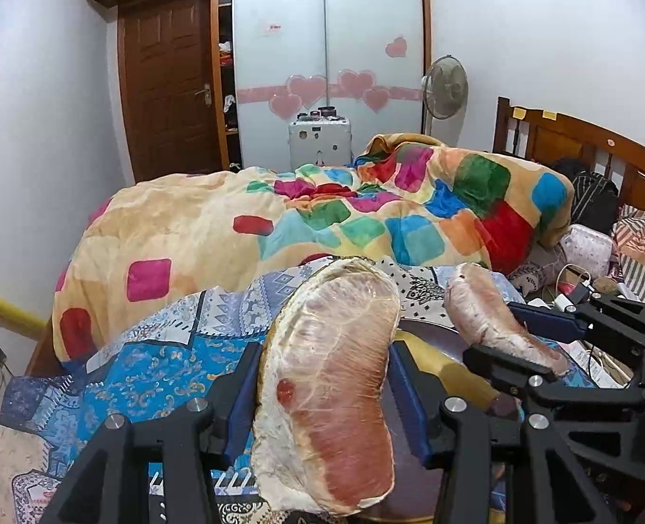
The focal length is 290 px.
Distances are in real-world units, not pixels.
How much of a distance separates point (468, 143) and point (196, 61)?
2204mm

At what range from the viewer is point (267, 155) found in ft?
6.217

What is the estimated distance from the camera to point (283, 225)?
537 millimetres

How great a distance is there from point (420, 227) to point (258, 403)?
549 mm

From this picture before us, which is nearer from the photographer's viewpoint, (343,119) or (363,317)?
(363,317)

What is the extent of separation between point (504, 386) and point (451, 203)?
62.2 cm

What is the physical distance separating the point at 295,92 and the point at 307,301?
1988 millimetres

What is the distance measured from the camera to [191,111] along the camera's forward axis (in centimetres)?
206.2

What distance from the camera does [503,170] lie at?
57.2 cm

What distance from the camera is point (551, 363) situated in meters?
0.119

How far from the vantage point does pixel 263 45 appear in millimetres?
1512

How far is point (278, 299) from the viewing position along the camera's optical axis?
417 mm

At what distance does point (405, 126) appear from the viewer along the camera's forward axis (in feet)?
6.541

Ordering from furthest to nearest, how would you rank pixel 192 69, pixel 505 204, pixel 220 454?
1. pixel 192 69
2. pixel 505 204
3. pixel 220 454

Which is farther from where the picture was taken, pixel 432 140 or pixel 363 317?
pixel 432 140

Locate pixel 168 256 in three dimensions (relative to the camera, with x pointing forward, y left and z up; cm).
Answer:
(48.6, 28.4, 1.3)

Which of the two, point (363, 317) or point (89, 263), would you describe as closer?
point (363, 317)

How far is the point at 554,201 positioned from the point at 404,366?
639mm

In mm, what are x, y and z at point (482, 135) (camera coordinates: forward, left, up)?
(1517, -999, 808)

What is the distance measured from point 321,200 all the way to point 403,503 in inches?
27.17

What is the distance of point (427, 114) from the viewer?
1.760 meters

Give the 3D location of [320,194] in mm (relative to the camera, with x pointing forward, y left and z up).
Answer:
(856, 6, 201)

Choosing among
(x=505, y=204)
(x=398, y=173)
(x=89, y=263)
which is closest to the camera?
(x=89, y=263)
